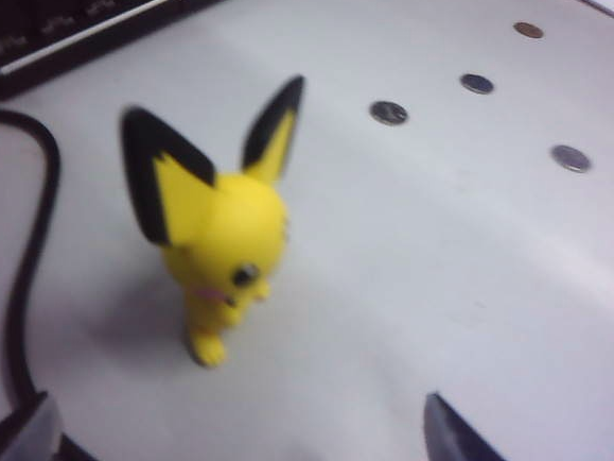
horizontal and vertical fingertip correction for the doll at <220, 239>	Left 0.5 centimeters and up 2.3 centimeters
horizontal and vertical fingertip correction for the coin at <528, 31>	Right 17.5 centimeters and up 2.4 centimeters
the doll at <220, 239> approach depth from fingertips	2.2 centimeters
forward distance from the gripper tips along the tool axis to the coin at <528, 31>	28.7 centimeters
